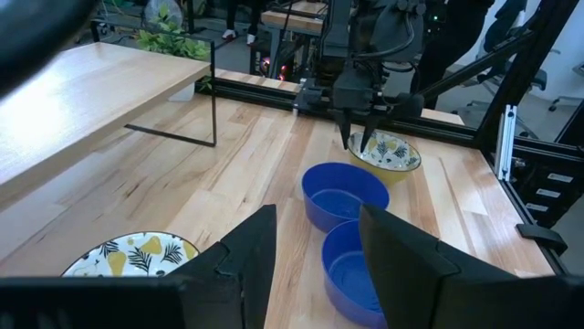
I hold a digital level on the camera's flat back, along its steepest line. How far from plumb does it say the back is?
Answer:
About 35 degrees.
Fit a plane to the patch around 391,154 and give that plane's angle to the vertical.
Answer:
About 58 degrees.
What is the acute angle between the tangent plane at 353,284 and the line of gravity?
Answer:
About 89 degrees.
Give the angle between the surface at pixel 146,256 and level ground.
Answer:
About 62 degrees.
